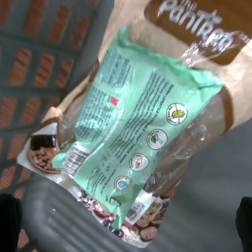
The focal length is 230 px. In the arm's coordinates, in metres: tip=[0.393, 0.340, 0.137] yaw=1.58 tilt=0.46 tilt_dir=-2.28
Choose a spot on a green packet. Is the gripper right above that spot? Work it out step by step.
Green packet: at (132, 120)
Spot straight below the gripper: (154, 167)
Offset right in the image ≈ -0.016 m
Offset up in the image ≈ 0.029 m
Image right, in the arm's axes = (cos(yaw), sin(yaw)) = (cos(1.58), sin(1.58)) = (-0.009, 1.000)
Image up, in the arm's axes = (-sin(yaw), cos(yaw)) = (-1.000, -0.009)
Move = offset right × image right + offset up × image up = -0.016 × (-0.009, 1.000) + 0.029 × (-1.000, -0.009) = (-0.029, -0.016) m
Goal = tip + move = (0.393, 0.340) + (-0.029, -0.016) = (0.364, 0.324) m
Distance to move = √((-0.029)² + (-0.016)²) = 0.033 m
Lined up (within 0.02 m)? 0.033 ≥ 0.02, so no
